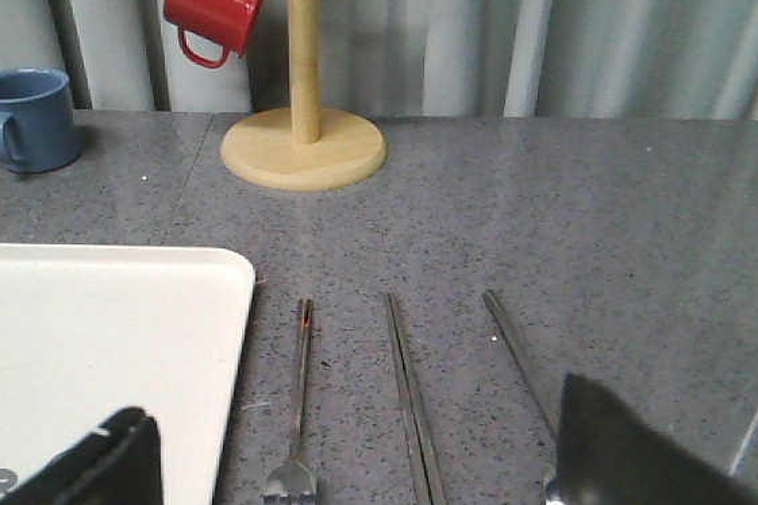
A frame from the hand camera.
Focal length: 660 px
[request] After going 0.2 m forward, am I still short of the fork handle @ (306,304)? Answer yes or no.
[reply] Yes.
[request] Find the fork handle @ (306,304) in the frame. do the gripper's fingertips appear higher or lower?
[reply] Lower.
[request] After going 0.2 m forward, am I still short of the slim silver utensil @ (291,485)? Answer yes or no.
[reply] No.
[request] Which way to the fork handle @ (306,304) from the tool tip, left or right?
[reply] Left.
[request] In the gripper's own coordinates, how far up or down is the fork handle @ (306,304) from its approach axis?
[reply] Down: 0.102 m.
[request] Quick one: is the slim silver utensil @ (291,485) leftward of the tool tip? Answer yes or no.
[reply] Yes.
